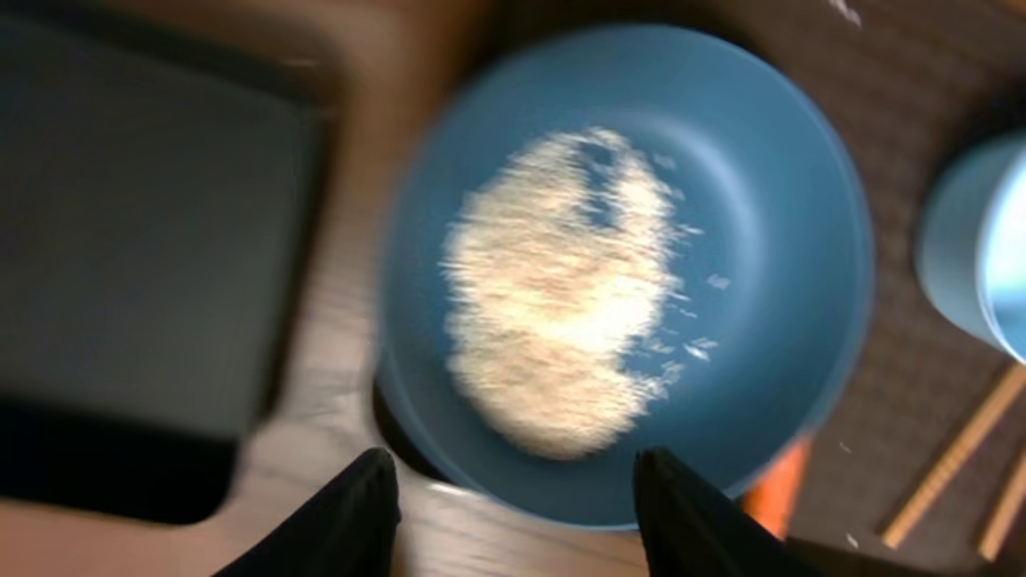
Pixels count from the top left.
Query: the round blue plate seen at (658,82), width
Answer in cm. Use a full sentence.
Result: The true width of the round blue plate seen at (658,82) is 19.7 cm.
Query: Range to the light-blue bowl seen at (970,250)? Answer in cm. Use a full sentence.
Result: From the viewpoint of this photo, the light-blue bowl seen at (970,250) is 23.0 cm away.
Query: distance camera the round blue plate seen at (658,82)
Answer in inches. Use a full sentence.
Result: The round blue plate seen at (658,82) has a depth from the camera of 8.3 in.
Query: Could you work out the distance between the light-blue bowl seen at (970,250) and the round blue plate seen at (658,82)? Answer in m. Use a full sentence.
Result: As the crow flies, the light-blue bowl seen at (970,250) to the round blue plate seen at (658,82) is 0.161 m.
